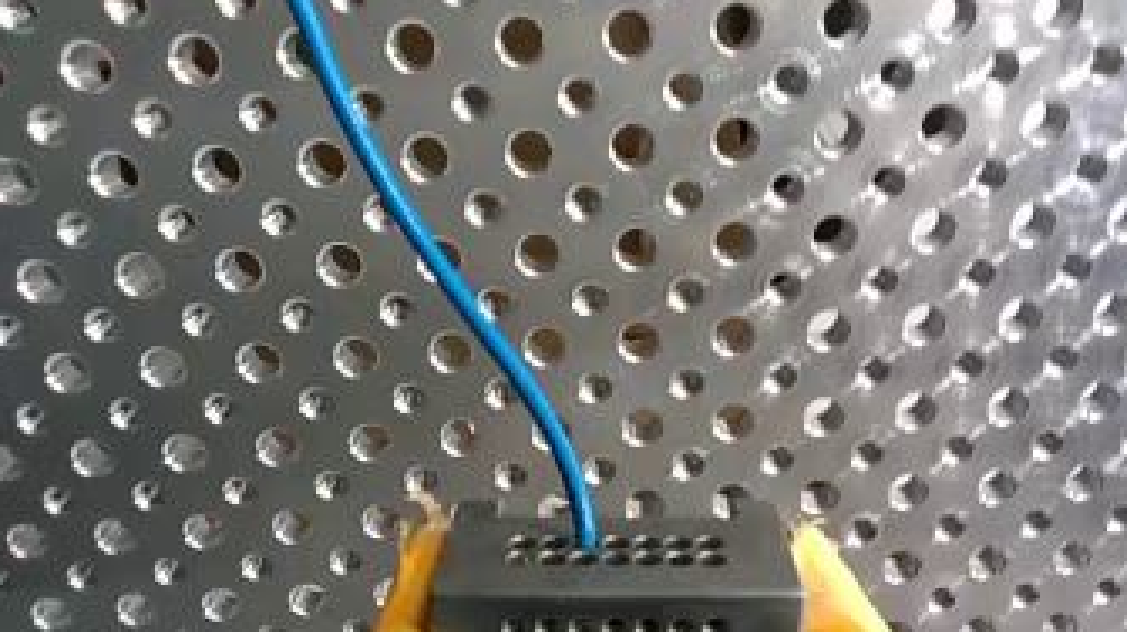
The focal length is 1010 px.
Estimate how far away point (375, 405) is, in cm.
21.8
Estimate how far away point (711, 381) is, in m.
0.218
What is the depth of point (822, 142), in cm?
20.0
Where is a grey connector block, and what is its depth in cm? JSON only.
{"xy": [687, 589], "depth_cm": 10.9}
